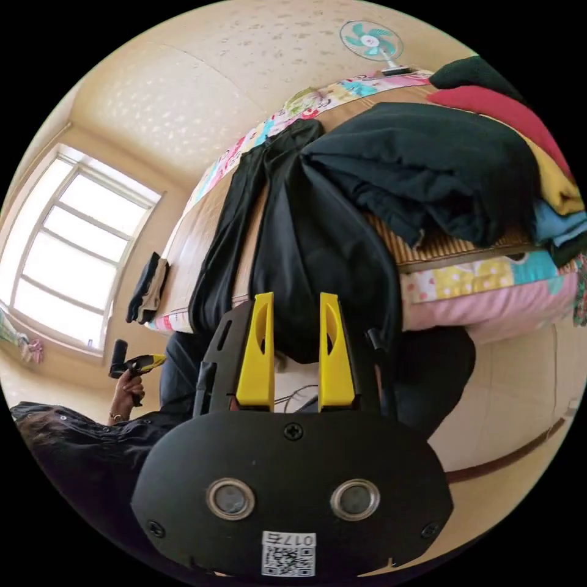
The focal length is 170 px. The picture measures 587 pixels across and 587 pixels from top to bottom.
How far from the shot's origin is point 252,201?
467 millimetres

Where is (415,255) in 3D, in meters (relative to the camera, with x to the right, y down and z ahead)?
(0.170, -0.062, 0.197)

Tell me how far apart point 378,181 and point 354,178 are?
7.3 centimetres

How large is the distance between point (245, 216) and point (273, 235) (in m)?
0.182

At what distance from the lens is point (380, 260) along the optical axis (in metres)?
0.215

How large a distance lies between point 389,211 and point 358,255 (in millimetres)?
80

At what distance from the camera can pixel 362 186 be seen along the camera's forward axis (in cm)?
22.7

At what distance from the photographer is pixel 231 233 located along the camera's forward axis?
44.9 centimetres

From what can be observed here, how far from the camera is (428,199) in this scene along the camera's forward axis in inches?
5.03

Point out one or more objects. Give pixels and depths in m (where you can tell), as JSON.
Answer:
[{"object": "pants", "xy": [306, 244], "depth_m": 0.274}, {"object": "window", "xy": [73, 244]}]

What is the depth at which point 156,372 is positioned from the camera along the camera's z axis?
1.344m

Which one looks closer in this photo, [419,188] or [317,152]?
[419,188]

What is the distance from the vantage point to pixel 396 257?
0.213 metres

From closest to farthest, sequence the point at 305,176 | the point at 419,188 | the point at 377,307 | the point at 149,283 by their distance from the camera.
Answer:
the point at 419,188 < the point at 377,307 < the point at 305,176 < the point at 149,283

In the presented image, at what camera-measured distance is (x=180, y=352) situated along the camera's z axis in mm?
482

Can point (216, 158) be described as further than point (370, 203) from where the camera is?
Yes

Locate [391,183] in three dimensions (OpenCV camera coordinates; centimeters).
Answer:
(12.2, -14.6, 16.2)

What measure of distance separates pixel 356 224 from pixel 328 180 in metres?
0.121
